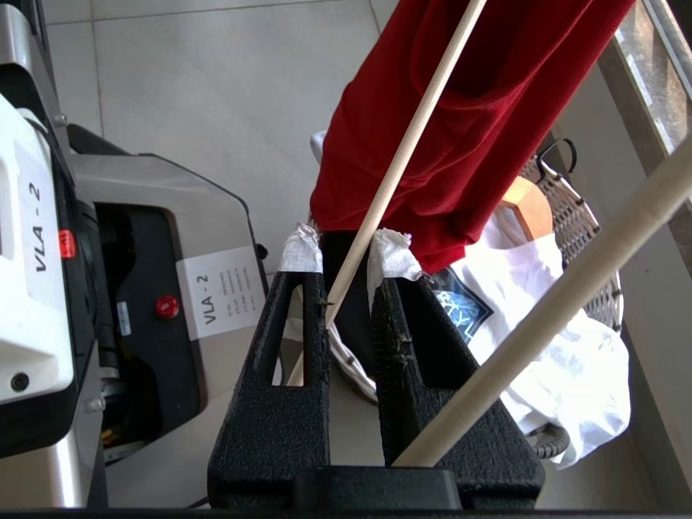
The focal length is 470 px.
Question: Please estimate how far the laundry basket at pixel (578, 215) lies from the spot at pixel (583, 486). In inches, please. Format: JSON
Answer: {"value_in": 21.0}

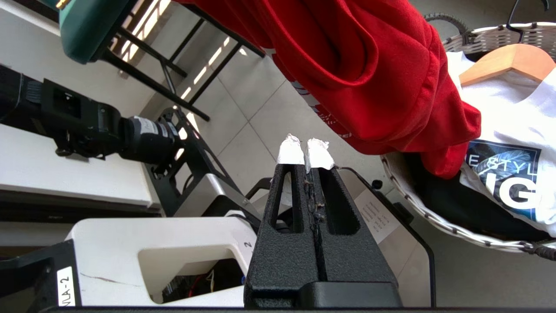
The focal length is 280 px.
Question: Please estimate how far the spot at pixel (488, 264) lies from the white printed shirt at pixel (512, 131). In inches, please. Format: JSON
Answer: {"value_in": 17.0}

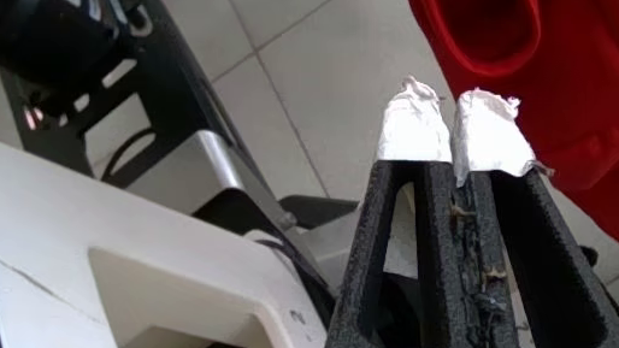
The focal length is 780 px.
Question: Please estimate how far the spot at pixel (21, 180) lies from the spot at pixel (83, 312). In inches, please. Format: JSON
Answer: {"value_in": 2.3}

